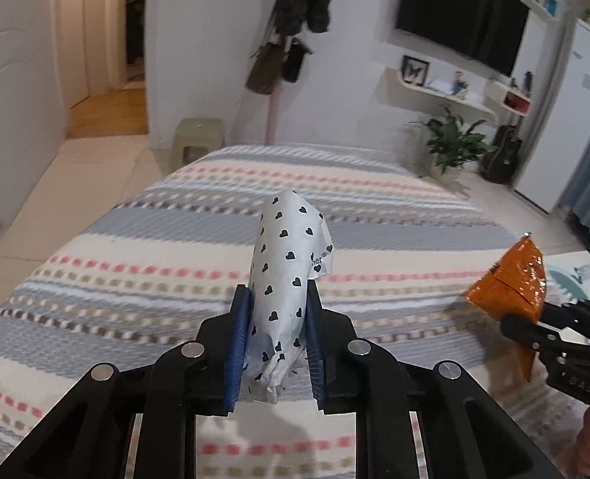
Measure how far the point at (x=314, y=440) and the point at (x=60, y=140) are from each other.
[1] 150 centimeters
[2] 236 centimeters
[2]
Measure how far the point at (x=339, y=14) and the point at (x=480, y=41) are from each other.
[1] 99 centimeters
[2] 27 centimeters
[3] 192 centimeters
[4] 52 centimeters
[1]
Measure how far the point at (x=352, y=273) and the point at (x=470, y=43) are from each other.
[1] 408 centimeters
[2] 202 centimeters
[3] 287 centimeters
[2]
For my depth test, please say which of the point at (x=480, y=41) and the point at (x=38, y=208) is the farther object.
[1] the point at (x=38, y=208)
[2] the point at (x=480, y=41)
[2]
What depth would a depth sensor at the camera report for the point at (x=60, y=140)?
[1] 51 centimeters
[2] 157 centimeters
[3] 90 centimeters
[4] 276 centimeters
[2]
For this image, determine the depth of the point at (x=352, y=273).
[1] 25 centimeters
[2] 13 centimeters
[1]
As seen in the photo, which lies farther from the camera: the point at (x=314, y=440) or the point at (x=470, y=43)?
[1] the point at (x=470, y=43)
[2] the point at (x=314, y=440)
[1]
